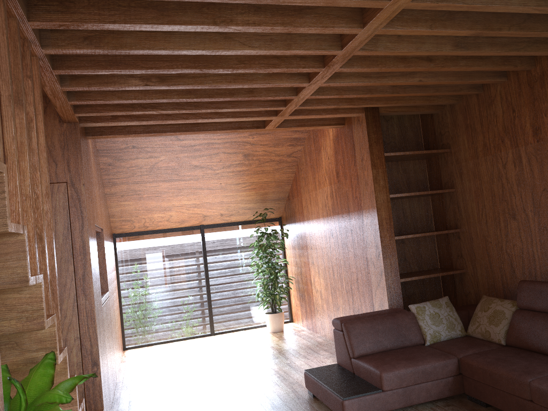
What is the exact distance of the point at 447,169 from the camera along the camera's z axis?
14.9 ft

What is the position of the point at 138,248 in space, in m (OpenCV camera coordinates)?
(-1.96, 0.55, 6.50)

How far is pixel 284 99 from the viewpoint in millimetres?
3551

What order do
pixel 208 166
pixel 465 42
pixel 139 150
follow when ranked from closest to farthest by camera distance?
1. pixel 465 42
2. pixel 139 150
3. pixel 208 166

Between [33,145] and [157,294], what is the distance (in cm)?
467

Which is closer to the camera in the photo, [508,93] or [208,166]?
[508,93]

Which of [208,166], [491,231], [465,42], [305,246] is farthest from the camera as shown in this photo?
[305,246]

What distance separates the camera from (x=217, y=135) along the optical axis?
5.34 metres

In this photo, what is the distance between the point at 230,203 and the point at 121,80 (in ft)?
12.0

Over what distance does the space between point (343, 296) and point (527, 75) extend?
8.99 feet

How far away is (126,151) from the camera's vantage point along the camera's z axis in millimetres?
5211

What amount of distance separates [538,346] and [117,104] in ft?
11.0

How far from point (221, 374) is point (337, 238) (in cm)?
182

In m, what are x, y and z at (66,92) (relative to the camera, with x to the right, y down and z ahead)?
(-1.37, -0.74, 3.02)

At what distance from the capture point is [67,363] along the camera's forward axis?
7.08 feet

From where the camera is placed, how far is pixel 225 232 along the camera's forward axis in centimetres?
685

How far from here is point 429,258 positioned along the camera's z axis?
478 cm

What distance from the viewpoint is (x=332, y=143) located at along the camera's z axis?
5016 millimetres

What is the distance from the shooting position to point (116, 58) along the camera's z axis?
2632 millimetres

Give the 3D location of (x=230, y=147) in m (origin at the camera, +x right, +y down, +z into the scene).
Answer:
(-0.60, -0.71, 5.56)

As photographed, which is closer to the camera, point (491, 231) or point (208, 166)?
point (491, 231)

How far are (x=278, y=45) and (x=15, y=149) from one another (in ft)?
4.80

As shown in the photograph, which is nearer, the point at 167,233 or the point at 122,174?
the point at 122,174
